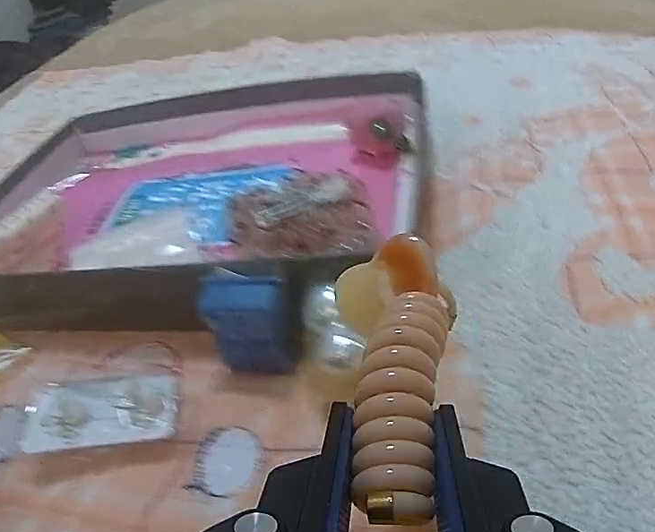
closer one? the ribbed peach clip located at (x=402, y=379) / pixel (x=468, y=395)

The ribbed peach clip located at (x=402, y=379), I think.

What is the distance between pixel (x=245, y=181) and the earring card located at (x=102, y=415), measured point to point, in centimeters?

Just about 19.5cm.

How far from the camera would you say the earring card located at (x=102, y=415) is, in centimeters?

The earring card located at (x=102, y=415) sits about 19.7cm away.

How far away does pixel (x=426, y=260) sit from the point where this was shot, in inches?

Roughly 5.9in.

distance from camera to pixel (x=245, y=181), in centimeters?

That's 35.3cm.

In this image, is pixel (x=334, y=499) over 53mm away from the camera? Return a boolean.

true

